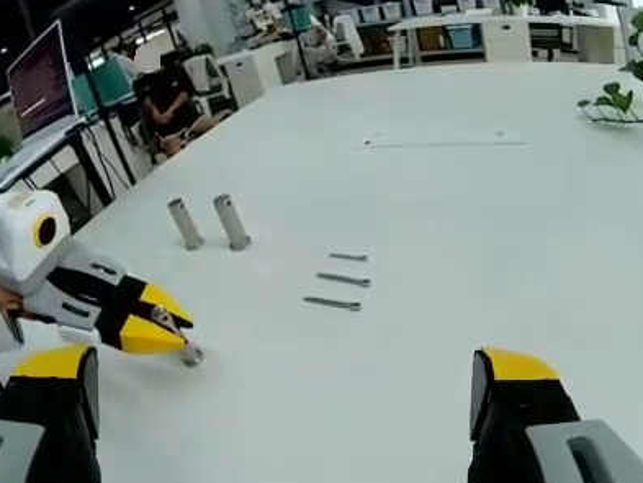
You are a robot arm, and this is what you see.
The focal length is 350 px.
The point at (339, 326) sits 276mm from the camera.
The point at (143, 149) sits 2184mm from the camera.
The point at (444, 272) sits 296mm from the camera.
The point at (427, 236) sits 339mm from the camera.
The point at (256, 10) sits 4193mm from the camera.
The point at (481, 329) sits 239mm from the camera.
